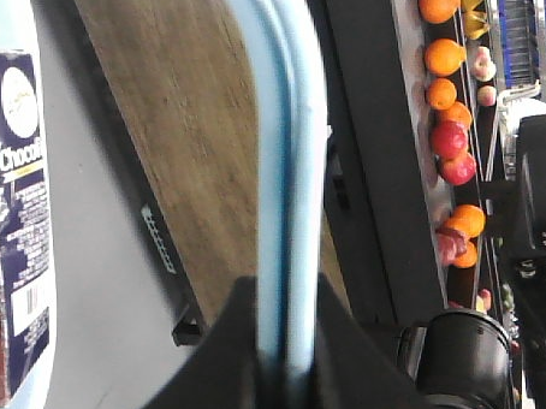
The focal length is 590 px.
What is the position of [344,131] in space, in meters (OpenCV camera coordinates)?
(0.132, -0.134, 1.085)

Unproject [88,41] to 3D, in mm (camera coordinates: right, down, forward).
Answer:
(-414, -366, 1323)

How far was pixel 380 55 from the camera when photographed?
926 mm

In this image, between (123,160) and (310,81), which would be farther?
(123,160)

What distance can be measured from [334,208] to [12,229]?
1013mm

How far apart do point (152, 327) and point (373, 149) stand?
785mm

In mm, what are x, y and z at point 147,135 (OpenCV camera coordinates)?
(-274, -151, 1294)

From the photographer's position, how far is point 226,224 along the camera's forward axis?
135.2 cm

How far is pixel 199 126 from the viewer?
1.23 m

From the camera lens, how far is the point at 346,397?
0.260ft

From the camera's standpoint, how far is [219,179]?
128.6cm

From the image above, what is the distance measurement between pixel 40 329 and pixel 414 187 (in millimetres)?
862

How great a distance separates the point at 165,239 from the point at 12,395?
1.32m

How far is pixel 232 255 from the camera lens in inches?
55.10

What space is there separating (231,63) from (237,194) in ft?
0.99

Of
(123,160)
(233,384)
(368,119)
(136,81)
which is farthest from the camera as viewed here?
(123,160)

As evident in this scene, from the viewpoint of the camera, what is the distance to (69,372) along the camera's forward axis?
4.155 feet

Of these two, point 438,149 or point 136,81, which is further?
point 438,149

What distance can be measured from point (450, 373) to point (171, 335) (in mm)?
1267

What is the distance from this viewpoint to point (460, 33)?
1.48m

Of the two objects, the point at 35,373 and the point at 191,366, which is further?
the point at 35,373

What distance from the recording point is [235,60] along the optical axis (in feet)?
3.63

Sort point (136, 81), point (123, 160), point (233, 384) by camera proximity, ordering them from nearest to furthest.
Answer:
point (233, 384)
point (136, 81)
point (123, 160)
